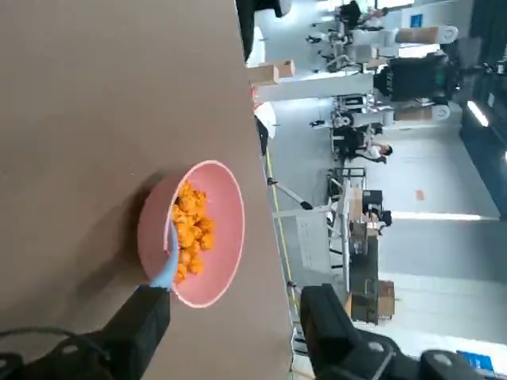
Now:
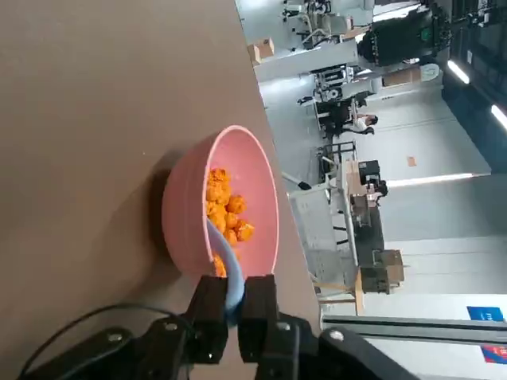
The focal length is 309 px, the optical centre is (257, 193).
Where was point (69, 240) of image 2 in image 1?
[59, 239]
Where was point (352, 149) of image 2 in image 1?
[362, 175]
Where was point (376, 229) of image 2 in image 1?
[372, 258]
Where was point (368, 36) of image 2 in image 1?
[385, 71]
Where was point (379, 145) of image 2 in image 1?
[390, 175]
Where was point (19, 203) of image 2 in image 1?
[26, 208]
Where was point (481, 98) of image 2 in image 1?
[497, 142]
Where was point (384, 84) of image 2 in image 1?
[395, 119]
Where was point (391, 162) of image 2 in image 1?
[400, 193]
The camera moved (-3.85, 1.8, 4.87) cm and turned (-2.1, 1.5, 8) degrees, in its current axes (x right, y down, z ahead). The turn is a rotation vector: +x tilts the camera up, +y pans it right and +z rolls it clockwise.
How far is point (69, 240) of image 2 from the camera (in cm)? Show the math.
Same point in image 1: (59, 239)
Lens distortion: small
Corrected for the turn = (59, 239) rotated by (2.1, -1.5, -8) degrees = (56, 256)
Parallax in y = 256 − 240 = 16 px
Pixels from centre = 256 − 193 = 63 px
Depth = (focal length × move down − pixels from centre × move ahead) / parallax = (309 × 1.8 − 63 × 4.87) / 16 = (556.2 − 306.81) / 16 = 249.39 / 16 = 15.6 cm
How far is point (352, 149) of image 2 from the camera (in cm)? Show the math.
Same point in image 1: (362, 175)
Lens distortion: small
Corrected for the turn = (362, 175) rotated by (2.1, -1.5, -8) degrees = (349, 150)
Parallax in x = 349 − 352 = -3 px, too small to triangulate
Depth by eye ≈ 667.7 cm
